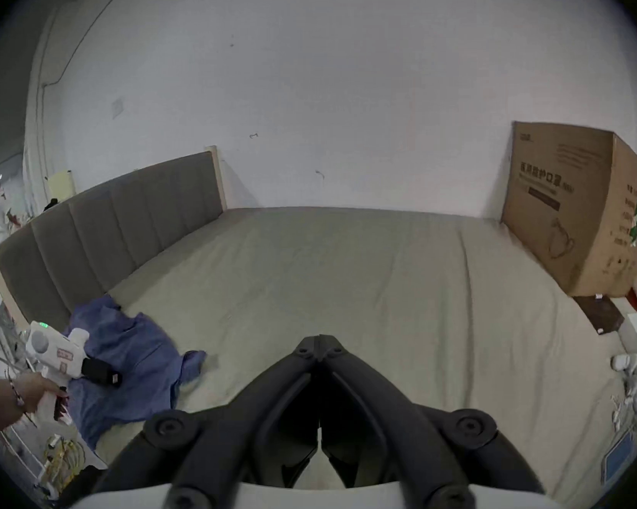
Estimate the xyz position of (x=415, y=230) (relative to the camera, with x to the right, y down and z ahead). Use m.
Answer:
(0.366, -0.087, 0.765)

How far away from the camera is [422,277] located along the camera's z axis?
51.8 centimetres

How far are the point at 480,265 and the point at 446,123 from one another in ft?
2.08

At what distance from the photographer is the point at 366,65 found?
26.98 inches

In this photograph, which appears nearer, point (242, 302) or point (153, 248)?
point (242, 302)

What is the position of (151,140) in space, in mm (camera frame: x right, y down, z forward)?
(-1231, -831, 1138)

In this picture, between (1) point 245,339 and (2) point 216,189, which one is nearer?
(1) point 245,339

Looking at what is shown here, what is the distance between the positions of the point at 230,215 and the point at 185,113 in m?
0.74

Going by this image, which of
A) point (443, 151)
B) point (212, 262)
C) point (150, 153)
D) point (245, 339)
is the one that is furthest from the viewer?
point (150, 153)

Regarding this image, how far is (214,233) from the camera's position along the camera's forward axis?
891 millimetres

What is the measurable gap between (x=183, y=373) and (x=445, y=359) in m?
0.47

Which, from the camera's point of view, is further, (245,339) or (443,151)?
(443,151)

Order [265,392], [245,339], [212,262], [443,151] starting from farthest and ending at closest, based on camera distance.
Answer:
1. [443,151]
2. [212,262]
3. [245,339]
4. [265,392]

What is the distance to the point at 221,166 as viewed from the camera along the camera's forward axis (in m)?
1.12

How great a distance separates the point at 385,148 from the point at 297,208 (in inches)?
20.51

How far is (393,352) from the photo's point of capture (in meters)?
0.34

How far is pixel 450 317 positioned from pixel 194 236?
3.249 feet

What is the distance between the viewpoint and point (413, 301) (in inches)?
17.64

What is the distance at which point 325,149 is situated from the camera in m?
0.94

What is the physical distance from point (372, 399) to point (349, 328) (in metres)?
0.36

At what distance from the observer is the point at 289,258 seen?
649 millimetres

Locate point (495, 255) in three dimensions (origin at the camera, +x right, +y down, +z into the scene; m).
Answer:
(0.593, 0.007, 0.574)

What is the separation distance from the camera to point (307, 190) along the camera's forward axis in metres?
1.06
